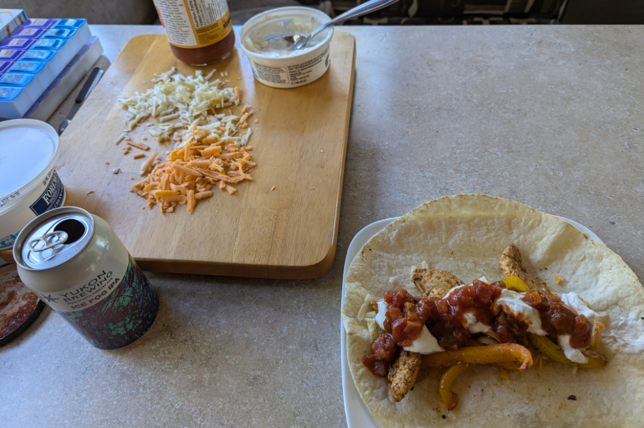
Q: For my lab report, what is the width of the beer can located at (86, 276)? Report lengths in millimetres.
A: Looks like 64 mm.
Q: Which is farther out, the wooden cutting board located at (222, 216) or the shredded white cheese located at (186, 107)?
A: The shredded white cheese is the farther one.
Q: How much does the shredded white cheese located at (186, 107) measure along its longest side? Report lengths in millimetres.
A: Around 149 mm long.
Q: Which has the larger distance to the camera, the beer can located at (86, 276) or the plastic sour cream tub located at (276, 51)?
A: The plastic sour cream tub.
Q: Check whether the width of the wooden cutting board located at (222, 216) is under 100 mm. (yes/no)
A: no
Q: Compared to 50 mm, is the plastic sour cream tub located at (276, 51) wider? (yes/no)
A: yes
